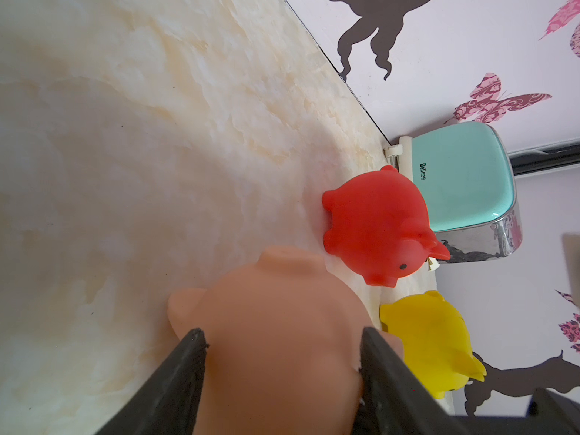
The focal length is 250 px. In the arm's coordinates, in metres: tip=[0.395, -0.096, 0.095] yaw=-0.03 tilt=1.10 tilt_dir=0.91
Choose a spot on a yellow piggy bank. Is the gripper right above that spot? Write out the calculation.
Yellow piggy bank: at (428, 344)
Where the gripper would land: (174, 327)
Offset right in the picture ≈ 0.309 m
Offset up in the picture ≈ -0.040 m
Picture right, in the arm's axes = (cos(yaw), sin(yaw)) = (cos(-0.03), sin(-0.03)) = (1.000, -0.030)
Picture up, in the arm's axes = (-sin(yaw), cos(yaw)) = (0.030, 1.000)
Move = offset right × picture right + offset up × picture up = 0.309 × (1.000, -0.030) + (-0.040) × (0.030, 1.000) = (0.308, -0.049) m
Target = tip + move = (0.395, -0.096) + (0.308, -0.049) = (0.703, -0.145) m
Length of the move = √(0.308² + (-0.049)²) = 0.312 m
Lined up (within 0.02 m)? 0.312 ≥ 0.02, so no
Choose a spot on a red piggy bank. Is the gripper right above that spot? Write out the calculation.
Red piggy bank: at (379, 225)
Where the gripper would land: (174, 327)
Offset right in the picture ≈ 0.160 m
Offset up in the picture ≈ 0.076 m
Picture right, in the arm's axes = (cos(yaw), sin(yaw)) = (cos(-0.03), sin(-0.03)) = (1.000, -0.030)
Picture up, in the arm's axes = (-sin(yaw), cos(yaw)) = (0.030, 1.000)
Move = offset right × picture right + offset up × picture up = 0.160 × (1.000, -0.030) + 0.076 × (0.030, 1.000) = (0.162, 0.071) m
Target = tip + move = (0.395, -0.096) + (0.162, 0.071) = (0.557, -0.025) m
Length of the move = √(0.162² + 0.071²) = 0.177 m
Lined up (within 0.02 m)? 0.177 ≥ 0.02, so no
